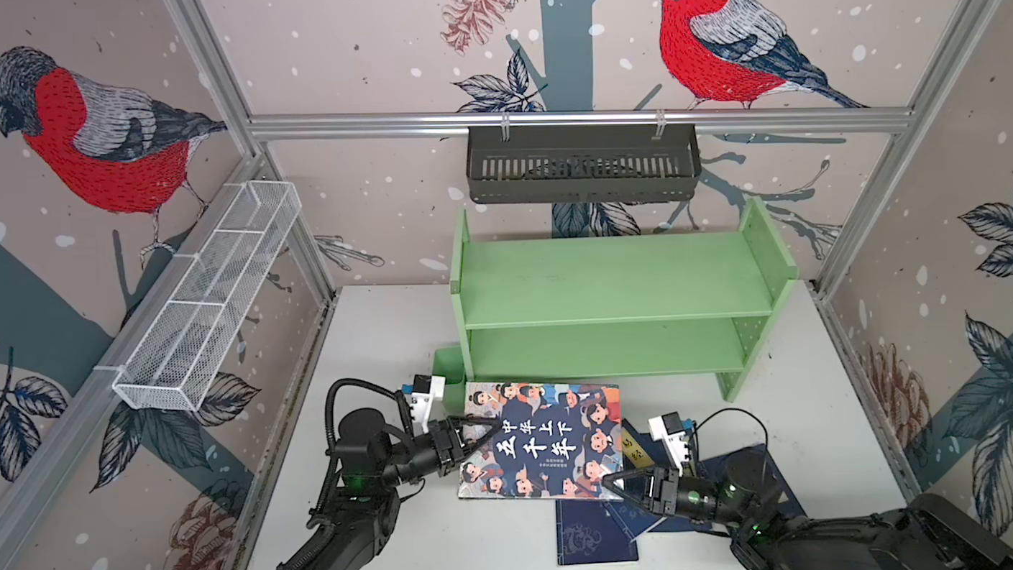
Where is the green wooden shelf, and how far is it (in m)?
(625, 305), 0.818 m
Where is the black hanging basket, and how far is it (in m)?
(507, 164), 0.950 m
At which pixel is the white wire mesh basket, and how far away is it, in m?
(173, 366), 0.707 m
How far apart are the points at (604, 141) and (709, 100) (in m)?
0.203
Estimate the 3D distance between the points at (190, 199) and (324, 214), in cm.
29.7
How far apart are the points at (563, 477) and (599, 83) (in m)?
0.675
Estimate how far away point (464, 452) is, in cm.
71.7
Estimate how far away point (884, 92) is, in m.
0.925
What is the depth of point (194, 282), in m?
0.773
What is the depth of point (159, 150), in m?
0.774
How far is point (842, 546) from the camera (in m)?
0.541
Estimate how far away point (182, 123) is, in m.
0.814
